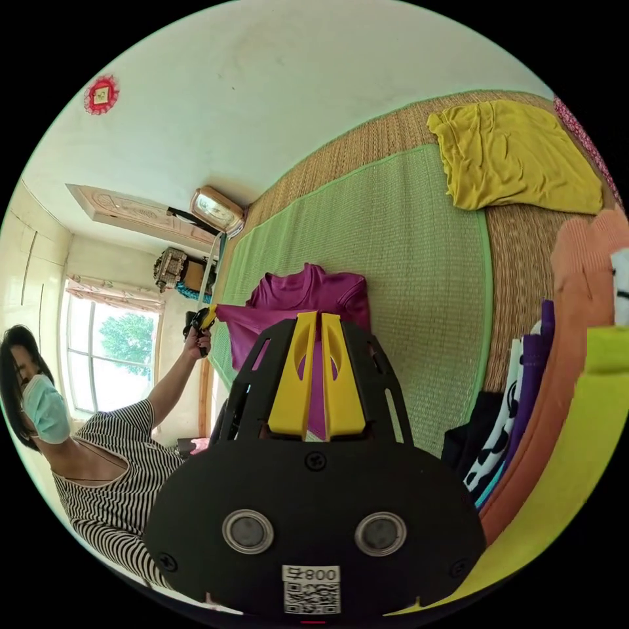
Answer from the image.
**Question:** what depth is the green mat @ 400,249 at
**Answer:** 11.0in

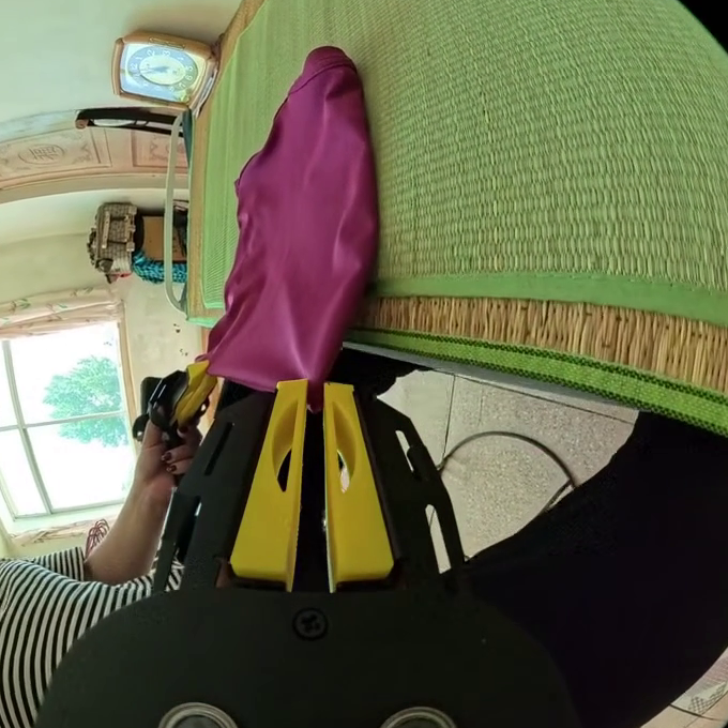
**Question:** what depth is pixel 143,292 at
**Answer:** 98.3in

